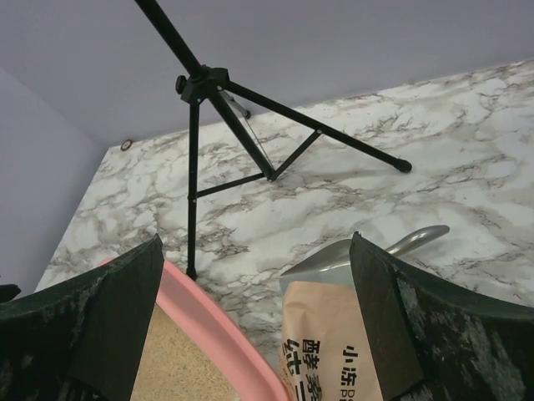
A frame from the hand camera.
depth at the grey metal scoop (centimeters) ... 47.5
the grey metal scoop lateral side ... right
